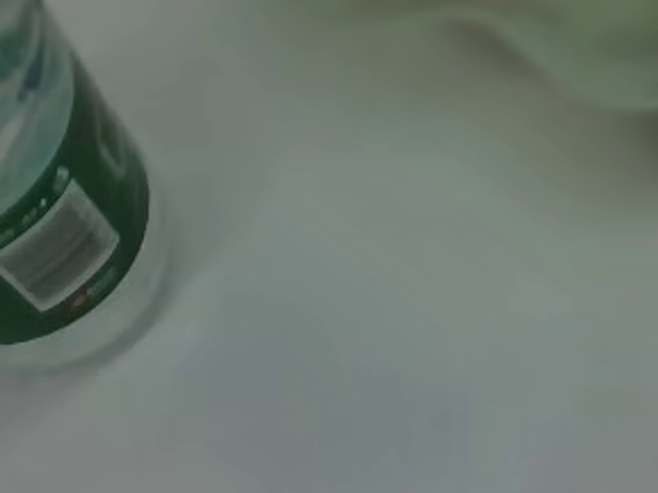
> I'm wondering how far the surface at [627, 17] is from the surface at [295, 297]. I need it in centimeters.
10.6 cm
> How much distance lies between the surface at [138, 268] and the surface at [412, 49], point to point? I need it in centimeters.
9.0 cm
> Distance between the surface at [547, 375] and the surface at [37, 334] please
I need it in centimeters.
10.7 cm
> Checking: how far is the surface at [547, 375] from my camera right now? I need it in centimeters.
30.1 cm
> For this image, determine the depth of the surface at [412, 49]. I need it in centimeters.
33.7 cm
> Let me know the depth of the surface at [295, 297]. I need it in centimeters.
31.6 cm
